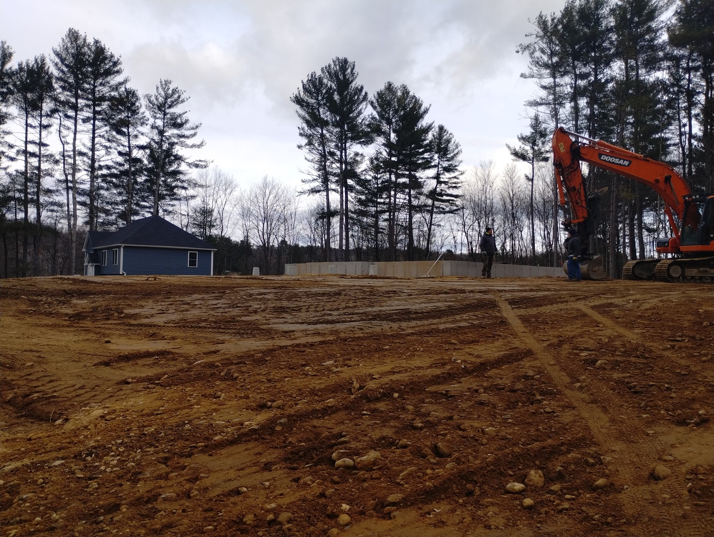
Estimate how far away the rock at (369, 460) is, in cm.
397.5
